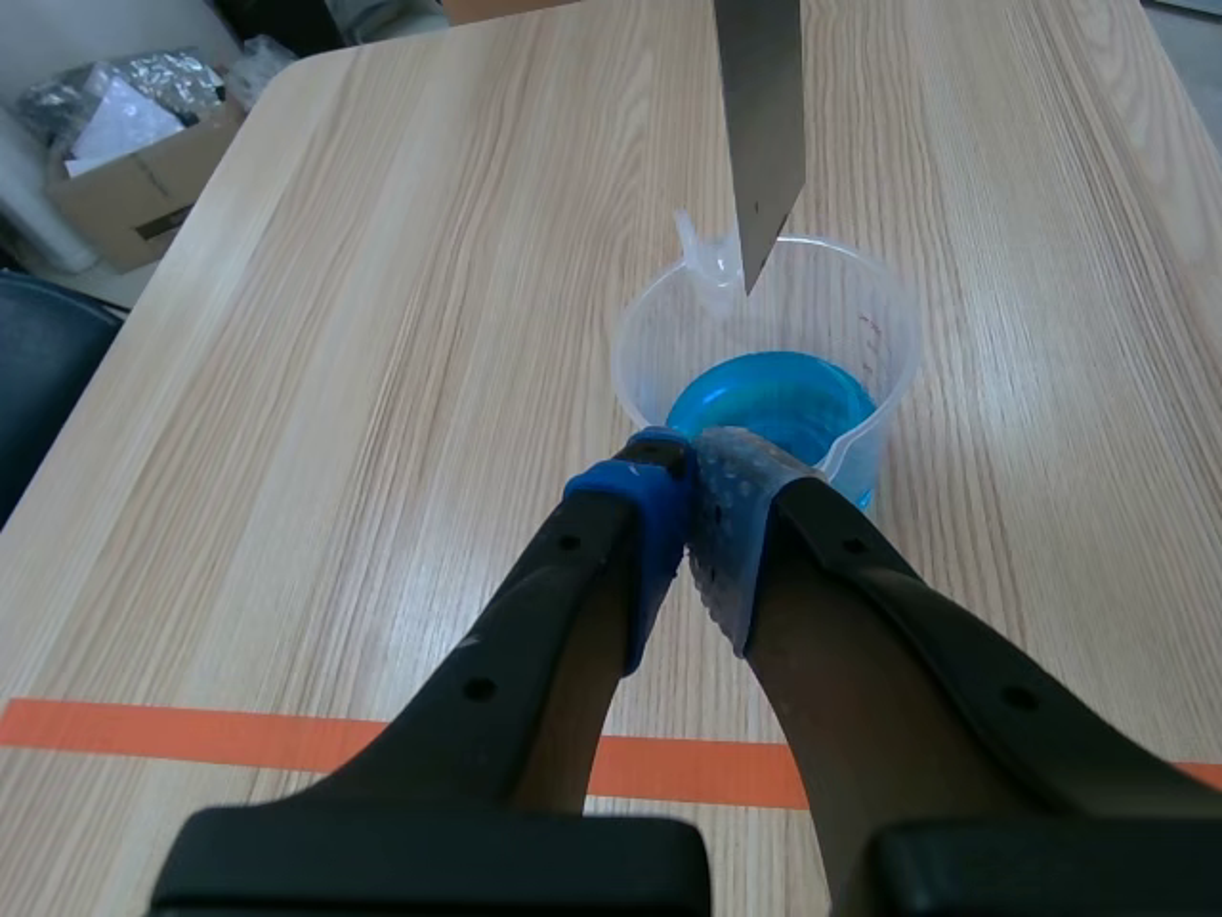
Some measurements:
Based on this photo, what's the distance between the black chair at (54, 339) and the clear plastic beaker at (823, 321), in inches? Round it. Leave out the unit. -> 17
